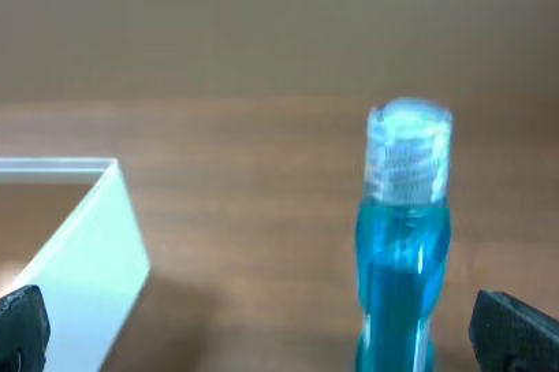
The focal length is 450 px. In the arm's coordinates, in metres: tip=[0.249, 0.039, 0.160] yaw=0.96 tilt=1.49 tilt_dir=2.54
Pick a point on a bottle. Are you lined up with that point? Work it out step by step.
Bottle: at (399, 264)
Going straight down, the gripper lands: below the picture
Error right in the picture ~ 0.044 m
Error up in the picture ~ 0.056 m
Picture right, in the arm's axes = (cos(yaw), sin(yaw)) = (cos(0.96), sin(0.96)) = (0.574, 0.819)
Picture up, in the arm's axes = (-sin(yaw), cos(yaw)) = (-0.819, 0.574)
Move = error right * picture right + error up * picture up = 0.044 * (0.574, 0.819) + 0.056 * (-0.819, 0.574) = (-0.021, 0.068) m
New position = tip + move = (0.249, 0.039) + (-0.021, 0.068) = (0.228, 0.107) m
Length of the move = sqrt((-0.021)**2 + 0.068**2) = 0.071 m
Lined up (within 0.02 m)? 0.071 >= 0.02, so no
